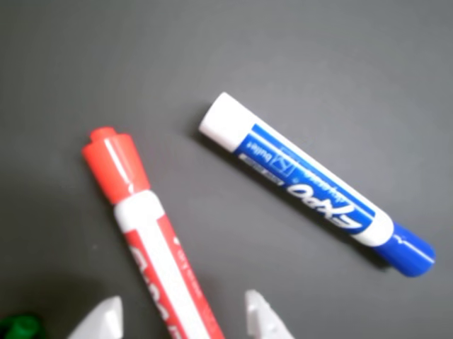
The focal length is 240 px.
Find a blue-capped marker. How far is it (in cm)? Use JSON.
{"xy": [228, 123], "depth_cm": 9.6}
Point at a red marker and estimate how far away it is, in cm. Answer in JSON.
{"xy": [112, 158], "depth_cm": 8.8}
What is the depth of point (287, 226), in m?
0.114
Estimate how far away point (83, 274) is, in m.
0.103
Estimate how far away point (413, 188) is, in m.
0.123
